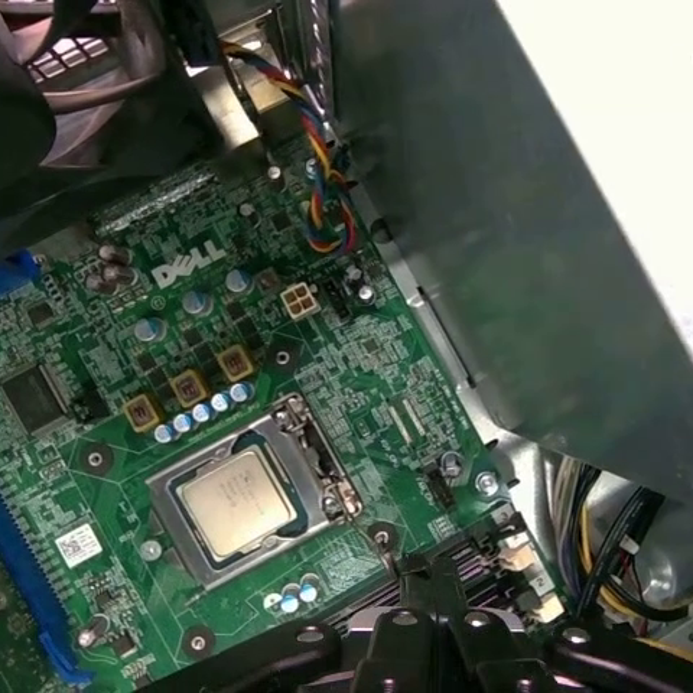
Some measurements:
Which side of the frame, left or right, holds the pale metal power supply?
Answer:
Right
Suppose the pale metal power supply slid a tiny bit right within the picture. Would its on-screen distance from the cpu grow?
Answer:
Yes
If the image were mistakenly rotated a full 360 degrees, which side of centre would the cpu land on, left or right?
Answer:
Left
